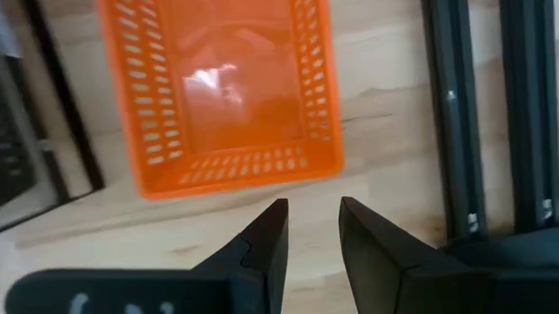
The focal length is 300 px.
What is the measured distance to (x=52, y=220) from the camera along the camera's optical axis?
0.740 ft

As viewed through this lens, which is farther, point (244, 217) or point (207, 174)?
point (244, 217)

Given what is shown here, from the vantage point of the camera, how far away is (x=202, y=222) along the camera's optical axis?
22.9 centimetres

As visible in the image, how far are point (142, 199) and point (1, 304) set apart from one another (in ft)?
0.465

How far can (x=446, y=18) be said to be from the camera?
0.199 m

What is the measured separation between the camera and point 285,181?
16.6 cm

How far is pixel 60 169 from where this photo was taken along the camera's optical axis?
22.0cm

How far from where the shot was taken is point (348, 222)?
9.2cm

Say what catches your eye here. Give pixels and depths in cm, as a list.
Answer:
- orange-red slotted plastic basket [223, 86]: 21.4 cm

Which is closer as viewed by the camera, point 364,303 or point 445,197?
point 364,303

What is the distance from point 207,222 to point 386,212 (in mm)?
141

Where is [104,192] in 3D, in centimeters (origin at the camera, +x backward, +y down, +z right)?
(-22.4, 2.7, -13.2)

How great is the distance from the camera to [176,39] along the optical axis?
0.208m

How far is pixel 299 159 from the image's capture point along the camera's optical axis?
0.614ft

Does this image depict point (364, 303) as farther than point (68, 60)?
No

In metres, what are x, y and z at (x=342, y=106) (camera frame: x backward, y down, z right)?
(-0.220, -0.038, 0.047)

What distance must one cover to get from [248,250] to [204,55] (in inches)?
7.00

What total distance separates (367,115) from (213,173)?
122 millimetres
